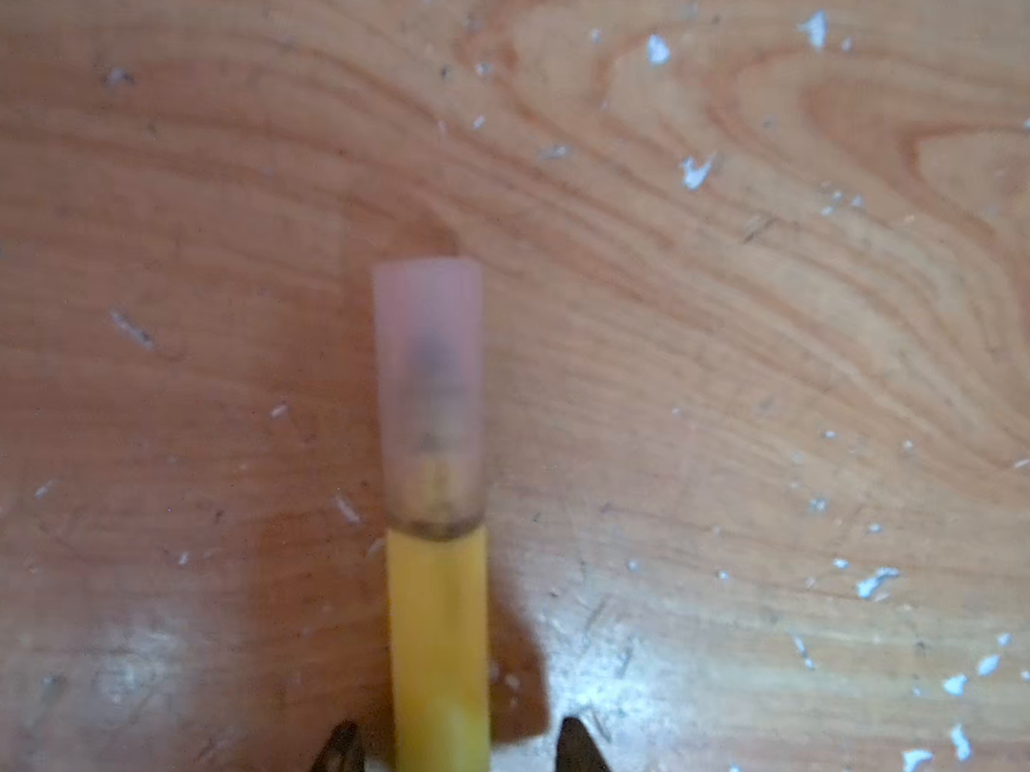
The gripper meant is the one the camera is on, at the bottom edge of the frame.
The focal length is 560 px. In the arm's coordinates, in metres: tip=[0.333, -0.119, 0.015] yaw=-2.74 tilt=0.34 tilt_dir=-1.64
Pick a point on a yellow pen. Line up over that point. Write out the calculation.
Yellow pen: pixel (438, 687)
Where the gripper would land: (441, 755)
Error right in the image ≈ -0.002 m
Error up in the image ≈ 0.016 m
Image right, in the arm's axes = (cos(yaw), sin(yaw)) = (cos(-2.74), sin(-2.74)) = (-0.920, -0.391)
Image up, in the arm's axes = (-sin(yaw), cos(yaw)) = (0.391, -0.920)
Move = error right × image right + error up × image up = -0.002 × (-0.920, -0.391) + 0.016 × (0.391, -0.920) = (0.008, -0.014) m
Goal = tip + move = (0.333, -0.119) + (0.008, -0.014) = (0.341, -0.133) m
Distance to move = √(0.008² + (-0.014)²) = 0.016 m
Already lined up (within 0.02 m)? 0.016 < 0.02, so yes
